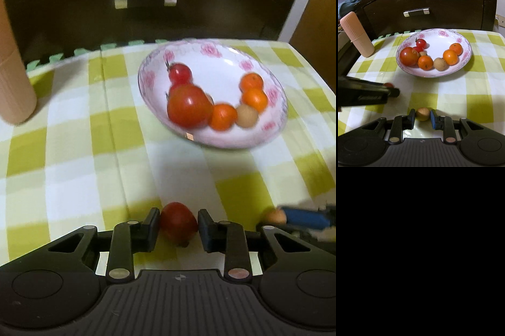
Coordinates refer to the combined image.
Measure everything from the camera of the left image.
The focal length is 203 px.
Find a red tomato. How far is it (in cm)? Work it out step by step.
Pixel: (178, 222)
Endpoints: (166, 238), (189, 209)
Size in the image = √((189 - 166)² + (238 - 209)²) = 37 px
Physical size ≈ 2.7 cm
Depth = focal length × physical size / size in the image = 203 × 2.7 / 37 = 14.8 cm
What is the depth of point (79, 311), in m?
0.040
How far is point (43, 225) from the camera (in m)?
0.152
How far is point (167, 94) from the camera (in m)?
0.226
